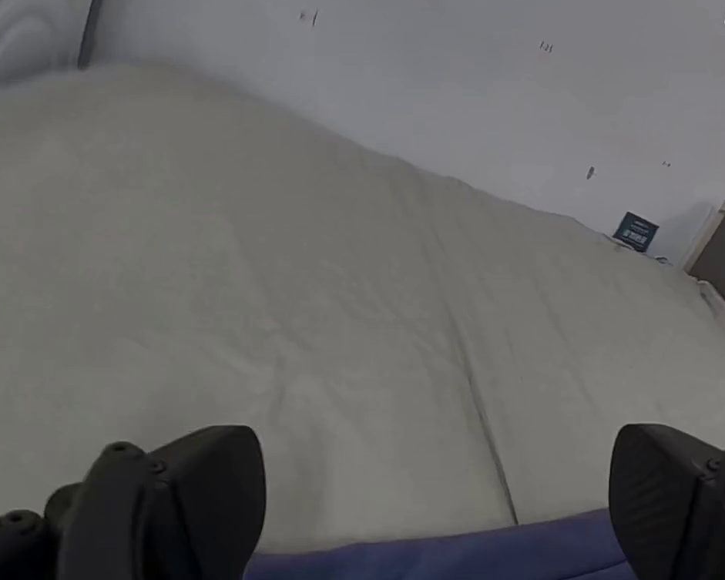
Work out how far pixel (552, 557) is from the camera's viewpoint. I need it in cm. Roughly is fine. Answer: 30 cm
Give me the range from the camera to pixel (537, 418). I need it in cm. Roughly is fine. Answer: 46 cm
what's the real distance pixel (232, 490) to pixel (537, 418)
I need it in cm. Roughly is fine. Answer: 44 cm
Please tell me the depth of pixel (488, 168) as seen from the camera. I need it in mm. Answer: 1243 mm
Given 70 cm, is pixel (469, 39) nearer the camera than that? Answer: no
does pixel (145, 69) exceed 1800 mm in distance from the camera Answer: no
